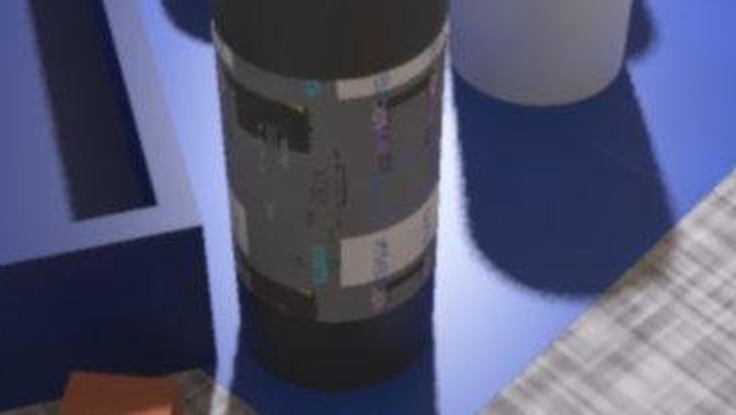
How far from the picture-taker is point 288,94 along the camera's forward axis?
0.451 metres

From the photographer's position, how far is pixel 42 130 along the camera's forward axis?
0.651 m

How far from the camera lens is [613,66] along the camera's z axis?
2.211ft

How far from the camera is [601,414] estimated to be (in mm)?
543

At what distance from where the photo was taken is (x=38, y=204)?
2.027 ft
